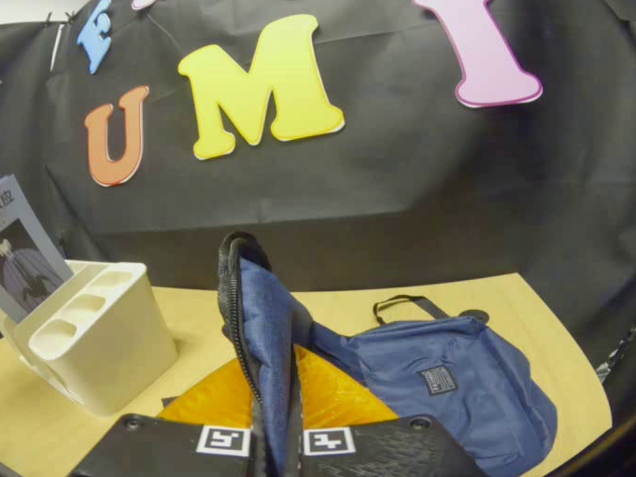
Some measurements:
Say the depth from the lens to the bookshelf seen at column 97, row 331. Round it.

The depth is 28 centimeters.

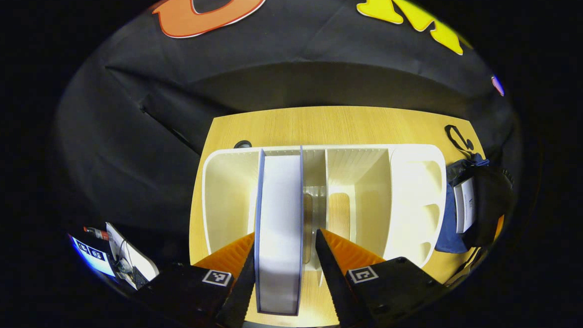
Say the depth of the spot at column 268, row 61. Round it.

The depth is 28 centimeters.

